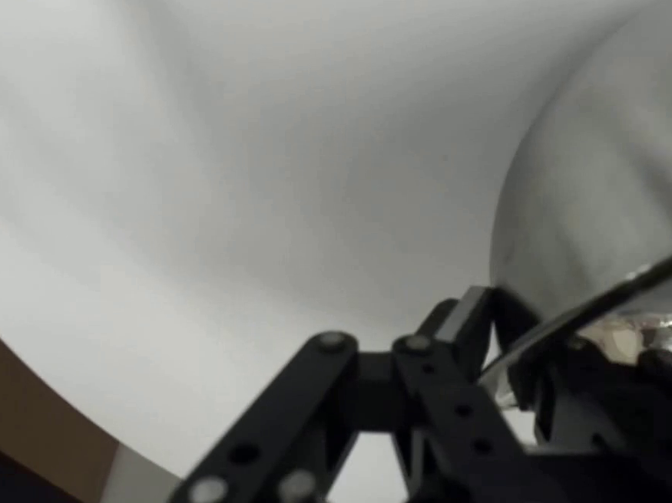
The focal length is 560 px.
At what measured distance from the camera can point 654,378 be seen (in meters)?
0.11

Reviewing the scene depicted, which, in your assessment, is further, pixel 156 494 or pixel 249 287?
pixel 156 494

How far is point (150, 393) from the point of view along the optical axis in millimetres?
349

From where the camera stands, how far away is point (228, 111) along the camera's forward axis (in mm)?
216

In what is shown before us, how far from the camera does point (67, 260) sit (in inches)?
10.77

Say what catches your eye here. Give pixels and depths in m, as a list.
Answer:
- silvery bowl (667, 152): 0.109 m

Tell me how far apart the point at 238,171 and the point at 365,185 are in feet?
0.17

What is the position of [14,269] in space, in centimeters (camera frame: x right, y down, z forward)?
(-15.0, 0.9, 27.8)

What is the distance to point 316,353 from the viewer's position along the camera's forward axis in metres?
0.12

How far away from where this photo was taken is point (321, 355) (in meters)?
0.12

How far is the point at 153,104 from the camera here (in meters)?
0.21

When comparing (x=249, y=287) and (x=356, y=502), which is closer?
(x=356, y=502)

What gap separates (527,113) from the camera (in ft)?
0.69

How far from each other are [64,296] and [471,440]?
0.25m

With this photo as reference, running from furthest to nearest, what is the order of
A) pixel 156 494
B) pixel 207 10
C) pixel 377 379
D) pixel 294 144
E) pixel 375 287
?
pixel 156 494, pixel 375 287, pixel 294 144, pixel 207 10, pixel 377 379

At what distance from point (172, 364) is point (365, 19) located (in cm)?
22.4

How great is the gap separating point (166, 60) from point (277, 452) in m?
0.16

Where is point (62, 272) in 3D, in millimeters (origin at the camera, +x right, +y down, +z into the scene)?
(-128, 10, 279)
